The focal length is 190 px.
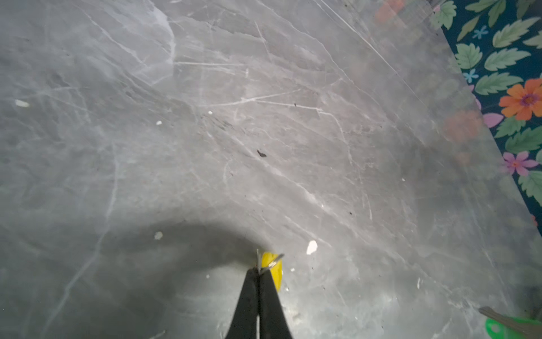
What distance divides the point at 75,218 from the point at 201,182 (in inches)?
2.79

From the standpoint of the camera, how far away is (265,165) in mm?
166

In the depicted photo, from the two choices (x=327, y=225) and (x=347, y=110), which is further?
(x=347, y=110)

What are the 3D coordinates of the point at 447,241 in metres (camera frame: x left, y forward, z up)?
(-0.251, 0.253, -0.088)

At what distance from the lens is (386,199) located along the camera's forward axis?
223mm

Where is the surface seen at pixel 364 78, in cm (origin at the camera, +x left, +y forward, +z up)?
(-15.4, 27.9, 12.9)

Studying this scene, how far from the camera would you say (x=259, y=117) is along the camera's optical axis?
178 mm

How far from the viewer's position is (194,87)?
0.158 metres

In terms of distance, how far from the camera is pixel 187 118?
0.148 m

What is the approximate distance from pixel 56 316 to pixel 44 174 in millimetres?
70

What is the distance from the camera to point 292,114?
196mm

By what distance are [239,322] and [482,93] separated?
0.810 meters

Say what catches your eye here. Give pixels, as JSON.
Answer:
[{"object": "yellow key", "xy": [275, 273]}]

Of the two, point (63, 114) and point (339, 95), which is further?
point (339, 95)

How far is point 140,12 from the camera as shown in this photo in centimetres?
15.6

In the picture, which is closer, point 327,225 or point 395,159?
point 327,225

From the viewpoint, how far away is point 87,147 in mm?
116

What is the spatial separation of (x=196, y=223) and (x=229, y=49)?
6.11 inches
